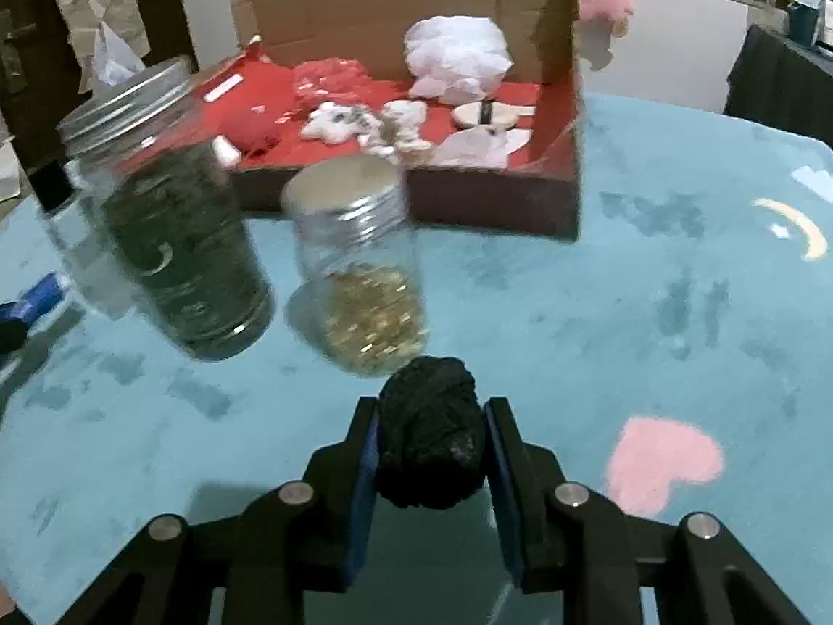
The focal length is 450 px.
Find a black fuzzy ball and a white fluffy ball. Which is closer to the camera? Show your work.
Black fuzzy ball: pixel (428, 445), depth ≈ 9.4 cm
White fluffy ball: pixel (457, 57), depth ≈ 33.5 cm
Depths: 9.4 < 33.5
Closer to the camera: black fuzzy ball
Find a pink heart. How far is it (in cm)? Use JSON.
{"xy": [666, 463], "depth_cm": 13.5}
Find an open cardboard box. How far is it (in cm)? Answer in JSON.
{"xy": [503, 202], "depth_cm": 21.6}
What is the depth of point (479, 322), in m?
0.193
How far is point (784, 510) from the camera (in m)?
0.110
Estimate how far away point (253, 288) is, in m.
0.190
